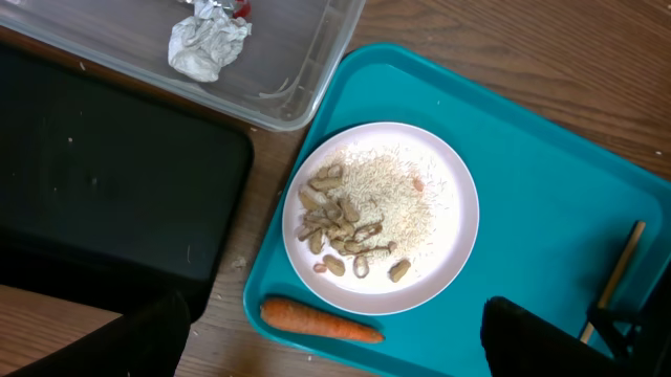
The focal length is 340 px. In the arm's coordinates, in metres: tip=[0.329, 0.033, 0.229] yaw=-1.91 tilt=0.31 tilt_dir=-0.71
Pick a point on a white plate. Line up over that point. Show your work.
White plate: pixel (373, 296)
Going straight down, the gripper lands at: (307, 186)
Error right in the image ~ 0.067 m
Error up in the image ~ -0.113 m
Image right, in the arm's axes = (cos(yaw), sin(yaw)) = (cos(-1.91), sin(-1.91)) = (-0.333, -0.943)
Image up, in the arm's axes = (-sin(yaw), cos(yaw)) = (0.943, -0.333)
Move = error right * image right + error up * image up = 0.067 * (-0.333, -0.943) + (-0.113) * (0.943, -0.333) = (-0.129, -0.026) m
Target = tip + move = (0.329, 0.033) + (-0.129, -0.026) = (0.200, 0.007) m
Distance to move = sqrt((-0.129)**2 + (-0.026)**2) = 0.132 m
Already lined up (within 0.02 m)? 0.132 >= 0.02, so no
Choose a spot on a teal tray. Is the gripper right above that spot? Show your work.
Teal tray: pixel (564, 195)
Going straight down, the gripper lands at: (307, 186)
Error right in the image ~ 0.269 m
Error up in the image ~ -0.012 m
Image right, in the arm's axes = (cos(yaw), sin(yaw)) = (cos(-1.91), sin(-1.91)) = (-0.333, -0.943)
Image up, in the arm's axes = (-sin(yaw), cos(yaw)) = (0.943, -0.333)
Move = error right * image right + error up * image up = 0.269 * (-0.333, -0.943) + (-0.012) * (0.943, -0.333) = (-0.101, -0.250) m
Target = tip + move = (0.329, 0.033) + (-0.101, -0.250) = (0.228, -0.217) m
Distance to move = sqrt((-0.101)**2 + (-0.250)**2) = 0.270 m
Lined up (within 0.02 m)? 0.270 >= 0.02, so no
